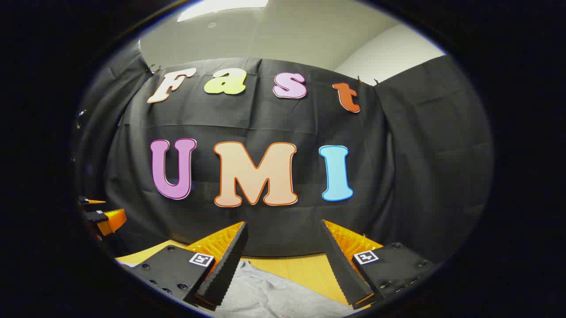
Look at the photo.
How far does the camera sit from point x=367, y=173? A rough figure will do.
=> 69 cm from the camera.
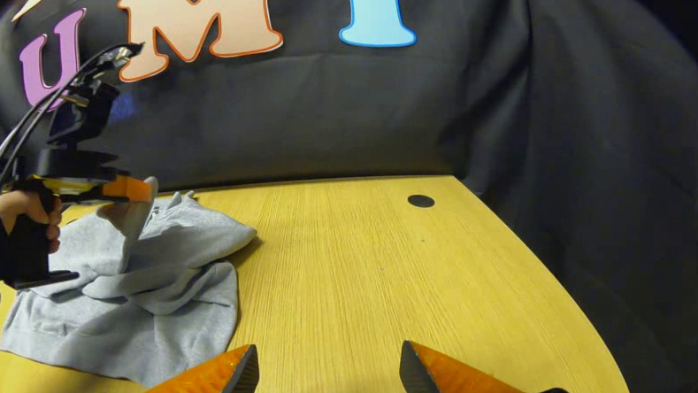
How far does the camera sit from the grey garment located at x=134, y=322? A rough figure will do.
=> 25 cm from the camera.
